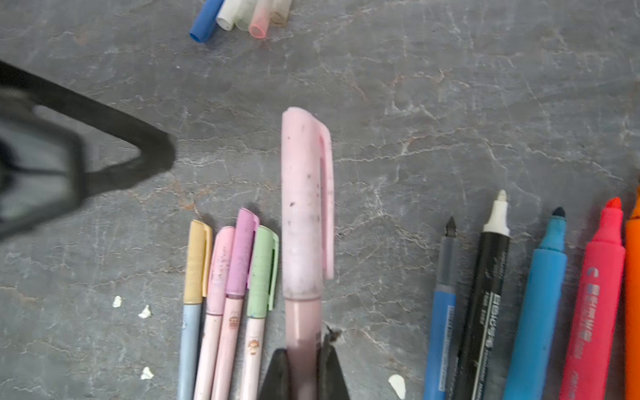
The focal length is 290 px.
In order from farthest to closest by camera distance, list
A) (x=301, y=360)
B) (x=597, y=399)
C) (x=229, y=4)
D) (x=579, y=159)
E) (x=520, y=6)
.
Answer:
(x=229, y=4)
(x=520, y=6)
(x=579, y=159)
(x=597, y=399)
(x=301, y=360)

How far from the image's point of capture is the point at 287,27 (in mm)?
256

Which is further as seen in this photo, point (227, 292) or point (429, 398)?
point (227, 292)

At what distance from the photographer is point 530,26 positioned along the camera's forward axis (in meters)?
0.211

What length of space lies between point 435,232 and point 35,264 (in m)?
0.347

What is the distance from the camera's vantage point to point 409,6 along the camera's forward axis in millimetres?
235

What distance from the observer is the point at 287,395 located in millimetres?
75

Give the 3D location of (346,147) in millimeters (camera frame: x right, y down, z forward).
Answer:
(19, -37, 217)

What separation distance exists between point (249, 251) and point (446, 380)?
0.457ft

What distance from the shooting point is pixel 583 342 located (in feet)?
0.499

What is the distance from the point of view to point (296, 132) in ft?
0.306

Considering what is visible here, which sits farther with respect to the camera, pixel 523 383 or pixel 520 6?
pixel 520 6

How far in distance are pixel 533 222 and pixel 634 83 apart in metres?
0.102

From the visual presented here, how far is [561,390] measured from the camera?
6.05 inches

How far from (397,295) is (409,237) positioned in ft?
0.117

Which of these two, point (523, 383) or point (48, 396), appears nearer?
point (523, 383)

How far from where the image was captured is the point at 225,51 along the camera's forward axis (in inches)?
10.45

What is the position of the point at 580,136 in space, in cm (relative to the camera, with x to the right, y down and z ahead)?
(15.8, -3.6, 18.7)

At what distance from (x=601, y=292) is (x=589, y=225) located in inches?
1.52

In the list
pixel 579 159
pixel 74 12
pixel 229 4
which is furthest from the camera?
pixel 74 12

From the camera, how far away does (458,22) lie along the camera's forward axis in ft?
0.731

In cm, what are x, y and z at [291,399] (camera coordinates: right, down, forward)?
(-0.8, 5.3, 8.2)

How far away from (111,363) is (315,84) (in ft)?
0.856
